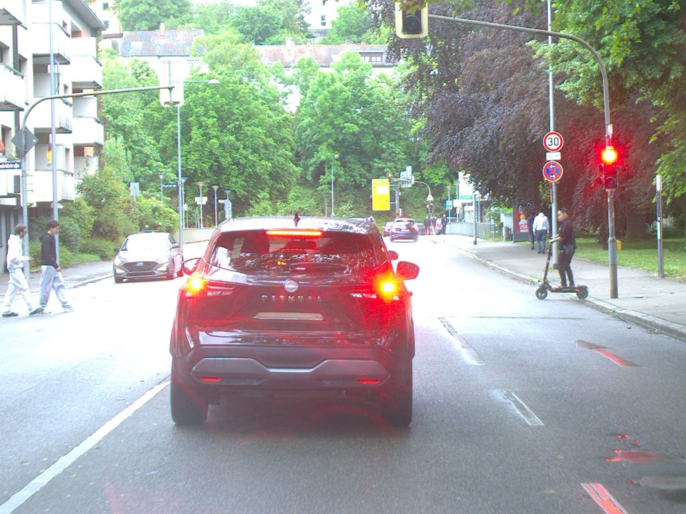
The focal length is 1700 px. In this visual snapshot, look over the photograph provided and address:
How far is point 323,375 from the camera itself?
12.0 metres

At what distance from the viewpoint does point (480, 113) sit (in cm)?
6917

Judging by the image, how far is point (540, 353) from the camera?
20.9 m

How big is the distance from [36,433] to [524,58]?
49.4 m

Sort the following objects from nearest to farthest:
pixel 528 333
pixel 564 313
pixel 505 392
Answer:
pixel 505 392, pixel 528 333, pixel 564 313

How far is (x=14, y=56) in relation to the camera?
55991 millimetres

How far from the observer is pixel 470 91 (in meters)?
70.4

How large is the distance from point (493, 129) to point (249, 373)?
5631cm

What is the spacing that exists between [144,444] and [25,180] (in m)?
40.4

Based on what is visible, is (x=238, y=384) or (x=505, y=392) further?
(x=505, y=392)

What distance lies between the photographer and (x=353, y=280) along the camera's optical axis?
12091mm

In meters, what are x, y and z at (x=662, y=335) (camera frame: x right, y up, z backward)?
(4.76, -1.16, -25.24)

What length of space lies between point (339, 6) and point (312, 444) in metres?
11.8

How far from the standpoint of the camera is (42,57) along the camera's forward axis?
6292 centimetres

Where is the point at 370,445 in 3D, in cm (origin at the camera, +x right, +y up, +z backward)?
(19, -133, -1208)

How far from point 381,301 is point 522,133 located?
51.0 m

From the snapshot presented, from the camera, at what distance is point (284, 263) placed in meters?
12.1

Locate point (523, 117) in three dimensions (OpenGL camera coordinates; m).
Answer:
(6.54, 5.02, -61.43)

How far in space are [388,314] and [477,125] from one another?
6362cm

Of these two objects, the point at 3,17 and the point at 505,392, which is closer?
the point at 505,392

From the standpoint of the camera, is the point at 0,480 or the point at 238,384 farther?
the point at 238,384

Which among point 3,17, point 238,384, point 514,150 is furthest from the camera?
point 514,150

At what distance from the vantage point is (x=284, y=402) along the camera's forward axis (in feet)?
41.0
